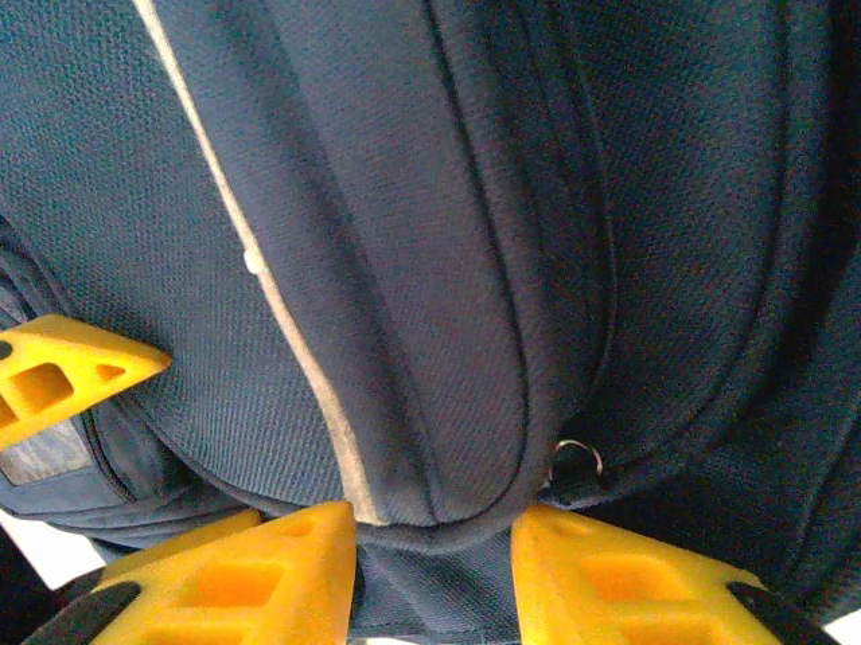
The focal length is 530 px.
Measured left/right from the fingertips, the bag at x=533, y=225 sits 0.013 m to the right.
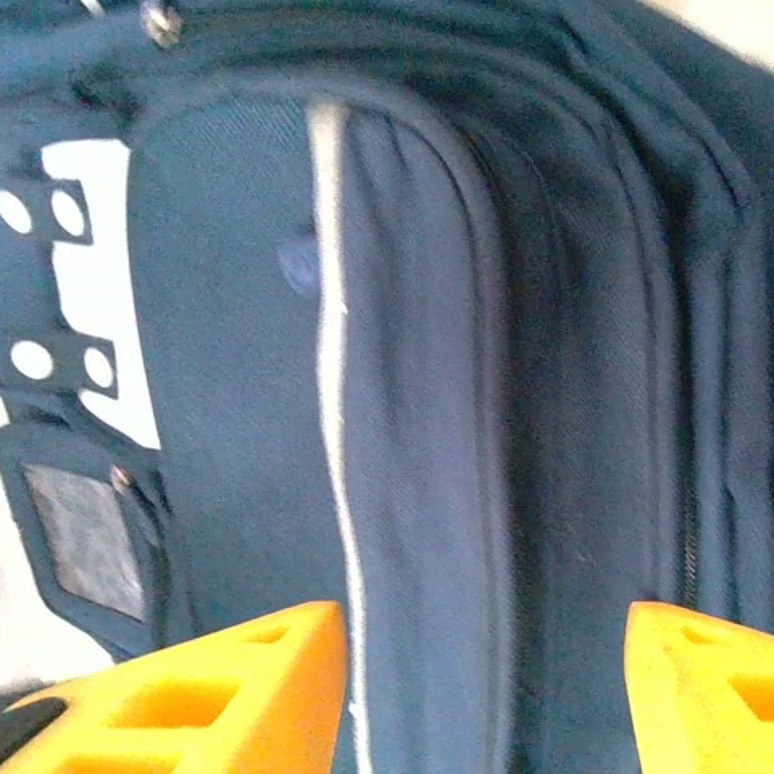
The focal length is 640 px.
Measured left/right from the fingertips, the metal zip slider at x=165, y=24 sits 0.096 m to the left.
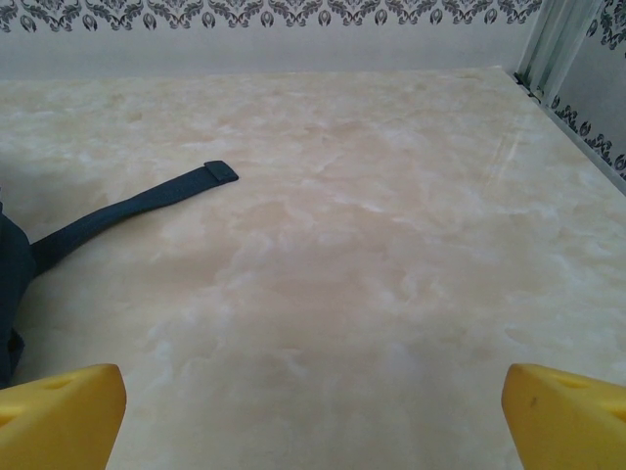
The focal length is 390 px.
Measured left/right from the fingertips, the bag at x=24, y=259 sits 0.145 m to the left.
